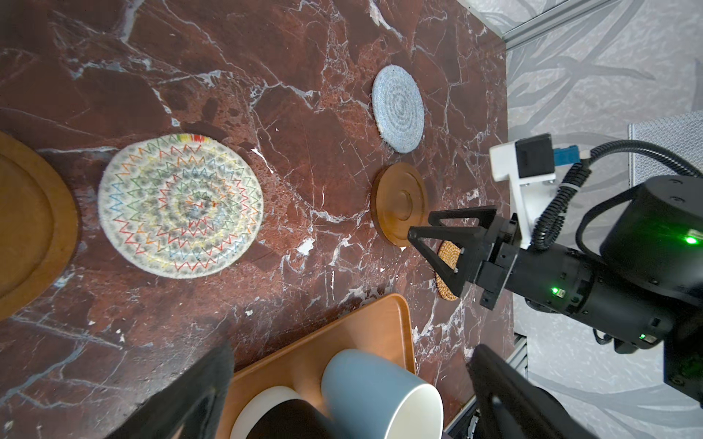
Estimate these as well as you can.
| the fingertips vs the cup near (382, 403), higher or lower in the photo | Higher |
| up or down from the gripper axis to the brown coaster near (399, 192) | Down |
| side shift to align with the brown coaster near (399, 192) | Right: 7 cm |
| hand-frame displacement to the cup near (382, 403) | Right: 3 cm, down: 13 cm, forward: 5 cm |
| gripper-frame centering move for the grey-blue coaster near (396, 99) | Right: 7 cm, up: 7 cm |
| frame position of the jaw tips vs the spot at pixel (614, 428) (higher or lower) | Higher |
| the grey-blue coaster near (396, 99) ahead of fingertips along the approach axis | 31 cm |
